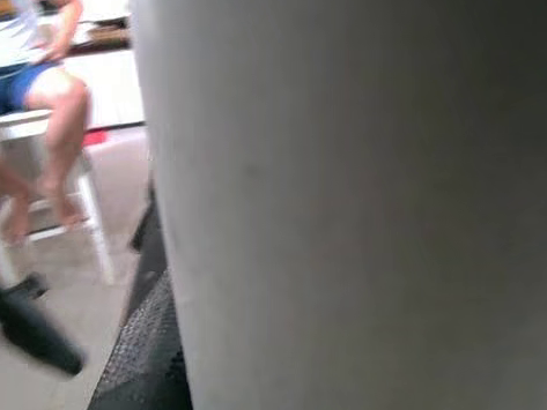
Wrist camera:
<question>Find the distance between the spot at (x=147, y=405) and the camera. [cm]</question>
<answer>about 6.2 centimeters</answer>
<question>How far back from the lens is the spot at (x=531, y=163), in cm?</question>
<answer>about 4.4 centimeters</answer>
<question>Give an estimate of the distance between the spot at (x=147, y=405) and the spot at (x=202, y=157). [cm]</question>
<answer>about 3.3 centimeters</answer>
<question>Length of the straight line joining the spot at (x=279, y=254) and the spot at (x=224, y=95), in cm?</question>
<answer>about 1.8 centimeters</answer>
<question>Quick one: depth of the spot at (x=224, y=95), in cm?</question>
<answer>about 4.8 centimeters</answer>
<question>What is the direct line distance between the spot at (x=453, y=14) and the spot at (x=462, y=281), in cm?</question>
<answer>about 2.7 centimeters</answer>
